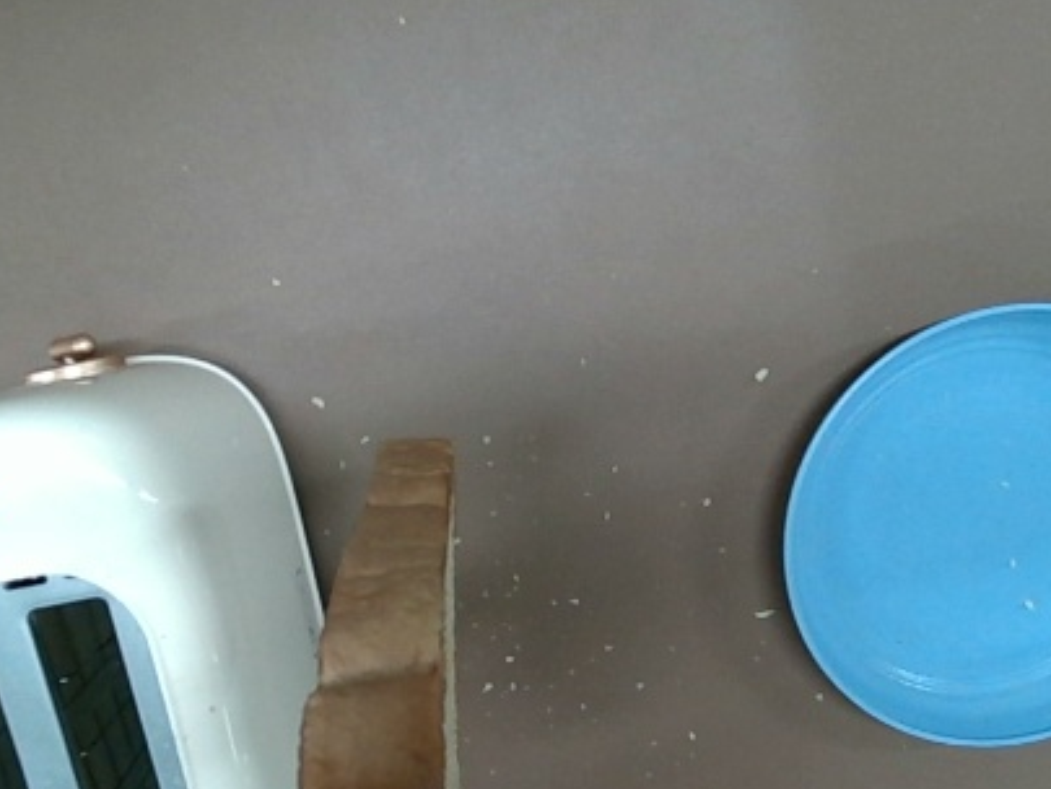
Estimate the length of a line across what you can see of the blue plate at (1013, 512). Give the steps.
Actual size ≈ 19.7 cm
Edge pixels: (1010, 307), (1010, 743)
Apparent size = 743 - 307 = 436 px
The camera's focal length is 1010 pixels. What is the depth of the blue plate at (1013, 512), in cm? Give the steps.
Distance = focal length × actual size / apparent size = 1010 × 19.7 / 436 = 45.6 cm
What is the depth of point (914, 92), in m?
0.42
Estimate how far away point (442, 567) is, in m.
0.17
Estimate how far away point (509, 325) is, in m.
0.44
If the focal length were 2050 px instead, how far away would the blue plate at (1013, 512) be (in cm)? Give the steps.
Distance = focal length × actual size / apparent size = 2050 × 19.7 / 436 = 92.6 cm
